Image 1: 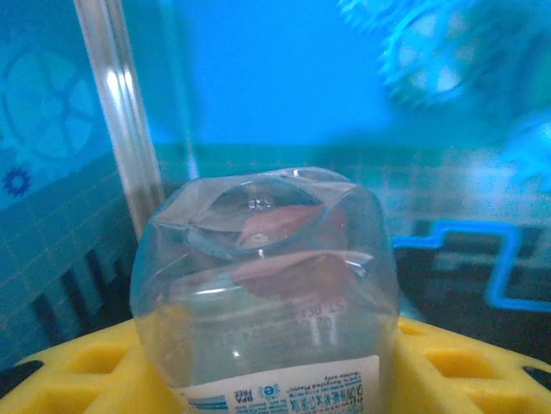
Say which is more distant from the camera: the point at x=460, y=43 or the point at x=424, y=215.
point at x=424, y=215

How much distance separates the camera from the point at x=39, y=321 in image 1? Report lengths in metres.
0.368

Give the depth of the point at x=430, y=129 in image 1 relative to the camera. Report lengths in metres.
0.429

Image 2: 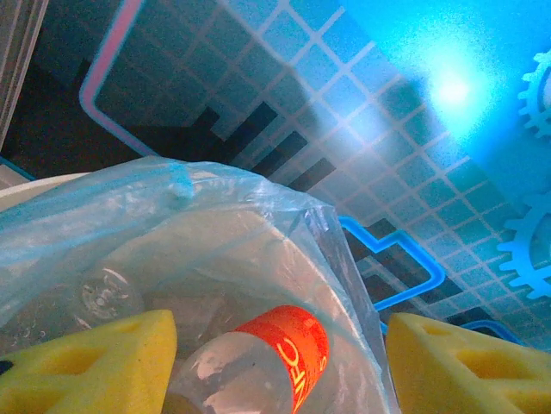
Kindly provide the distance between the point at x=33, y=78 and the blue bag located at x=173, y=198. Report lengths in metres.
0.314

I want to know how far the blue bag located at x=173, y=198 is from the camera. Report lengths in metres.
0.154

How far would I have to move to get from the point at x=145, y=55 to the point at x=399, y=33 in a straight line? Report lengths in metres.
0.229

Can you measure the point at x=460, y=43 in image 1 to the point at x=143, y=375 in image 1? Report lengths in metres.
0.451

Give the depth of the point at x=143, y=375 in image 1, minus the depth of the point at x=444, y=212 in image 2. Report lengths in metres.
-0.316

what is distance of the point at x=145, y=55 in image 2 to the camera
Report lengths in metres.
0.316

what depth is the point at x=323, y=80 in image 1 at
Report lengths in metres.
0.424

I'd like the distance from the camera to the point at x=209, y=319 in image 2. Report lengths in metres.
0.246

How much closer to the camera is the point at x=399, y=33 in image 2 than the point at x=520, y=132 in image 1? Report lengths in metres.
0.139

